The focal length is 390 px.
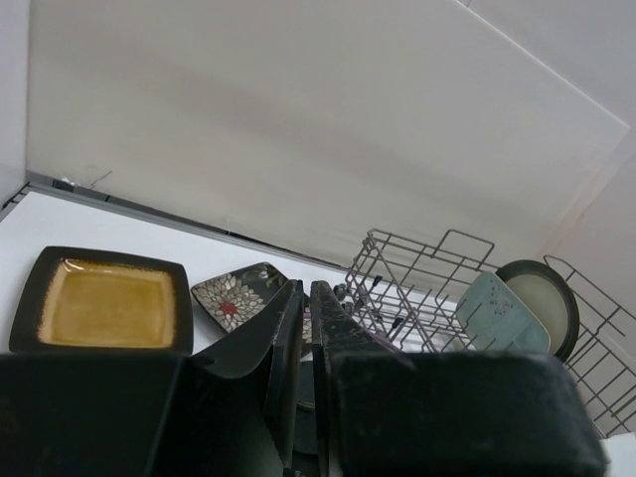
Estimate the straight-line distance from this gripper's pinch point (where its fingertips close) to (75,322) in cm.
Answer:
45.4

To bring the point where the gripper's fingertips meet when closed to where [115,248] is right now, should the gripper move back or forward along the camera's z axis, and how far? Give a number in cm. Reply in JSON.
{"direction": "forward", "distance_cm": 47.6}

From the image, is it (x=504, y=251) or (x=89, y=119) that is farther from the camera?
(x=504, y=251)

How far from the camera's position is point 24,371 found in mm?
34

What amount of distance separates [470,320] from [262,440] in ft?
2.620

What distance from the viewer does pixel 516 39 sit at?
0.710 meters

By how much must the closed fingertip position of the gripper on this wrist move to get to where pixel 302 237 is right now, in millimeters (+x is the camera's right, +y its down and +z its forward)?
(-34, -32, 713)

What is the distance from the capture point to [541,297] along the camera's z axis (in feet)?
2.322

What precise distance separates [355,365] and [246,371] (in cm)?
3.4

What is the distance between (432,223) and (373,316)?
306 millimetres

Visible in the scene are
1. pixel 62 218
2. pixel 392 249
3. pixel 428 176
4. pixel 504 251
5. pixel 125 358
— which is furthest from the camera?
pixel 504 251

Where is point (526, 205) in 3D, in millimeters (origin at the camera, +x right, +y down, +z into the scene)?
(497, -94, 935)

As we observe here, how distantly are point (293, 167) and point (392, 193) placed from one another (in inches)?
8.88

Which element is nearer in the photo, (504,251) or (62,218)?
(62,218)

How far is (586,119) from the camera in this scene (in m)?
0.831

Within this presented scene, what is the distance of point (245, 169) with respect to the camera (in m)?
0.751

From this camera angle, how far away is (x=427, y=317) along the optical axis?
880mm

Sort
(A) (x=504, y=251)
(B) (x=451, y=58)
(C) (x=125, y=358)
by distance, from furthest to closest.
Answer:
(A) (x=504, y=251)
(B) (x=451, y=58)
(C) (x=125, y=358)

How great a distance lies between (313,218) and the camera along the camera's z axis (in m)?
0.841

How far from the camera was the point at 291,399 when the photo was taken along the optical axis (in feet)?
0.387

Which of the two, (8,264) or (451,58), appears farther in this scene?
(451,58)

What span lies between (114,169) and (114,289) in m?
0.267

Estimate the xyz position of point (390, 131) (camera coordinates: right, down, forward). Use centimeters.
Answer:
(13.6, -22.1, 76.2)

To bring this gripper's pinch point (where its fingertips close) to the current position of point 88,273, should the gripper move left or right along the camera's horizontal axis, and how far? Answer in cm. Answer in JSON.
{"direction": "left", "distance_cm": 32.6}

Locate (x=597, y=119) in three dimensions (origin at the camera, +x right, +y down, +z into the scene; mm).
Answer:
(603, -271, 837)

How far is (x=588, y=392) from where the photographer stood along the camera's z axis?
83.9 centimetres

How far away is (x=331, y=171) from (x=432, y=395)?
30.41 inches
